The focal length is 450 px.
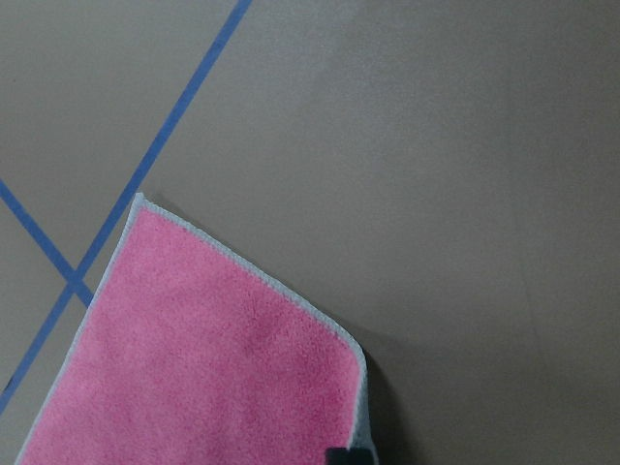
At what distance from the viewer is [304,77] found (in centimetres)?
25.0

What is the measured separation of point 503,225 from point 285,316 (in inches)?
4.41

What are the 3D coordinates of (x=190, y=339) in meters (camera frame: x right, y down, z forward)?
(-0.066, 0.060, 0.247)

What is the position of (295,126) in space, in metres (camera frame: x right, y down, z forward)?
(-0.008, -0.058, 0.248)

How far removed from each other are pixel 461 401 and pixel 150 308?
17.8cm

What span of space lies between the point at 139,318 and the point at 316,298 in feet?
0.377

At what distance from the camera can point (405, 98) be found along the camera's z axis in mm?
223

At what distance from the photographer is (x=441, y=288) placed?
0.201 m

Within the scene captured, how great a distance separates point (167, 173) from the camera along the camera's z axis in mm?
284

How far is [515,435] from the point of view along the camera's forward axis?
0.589 ft

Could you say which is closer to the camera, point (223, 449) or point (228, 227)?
point (223, 449)

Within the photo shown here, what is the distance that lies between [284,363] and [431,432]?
0.074 metres

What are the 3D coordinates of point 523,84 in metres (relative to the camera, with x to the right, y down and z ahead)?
(0.095, -0.065, 0.199)

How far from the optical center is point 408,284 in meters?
0.207

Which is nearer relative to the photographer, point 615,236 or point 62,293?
point 615,236

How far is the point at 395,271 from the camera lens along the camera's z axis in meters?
0.211

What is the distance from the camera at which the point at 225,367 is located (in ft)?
0.768

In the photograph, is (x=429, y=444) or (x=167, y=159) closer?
(x=429, y=444)

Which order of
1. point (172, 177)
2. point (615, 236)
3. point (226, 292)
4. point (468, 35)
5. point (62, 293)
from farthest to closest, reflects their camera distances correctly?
point (62, 293) → point (172, 177) → point (226, 292) → point (468, 35) → point (615, 236)

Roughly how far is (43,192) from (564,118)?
1.131ft

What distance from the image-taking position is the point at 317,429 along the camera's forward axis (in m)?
0.210

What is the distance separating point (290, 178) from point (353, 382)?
110 mm

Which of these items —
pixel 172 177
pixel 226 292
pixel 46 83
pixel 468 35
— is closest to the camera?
pixel 468 35
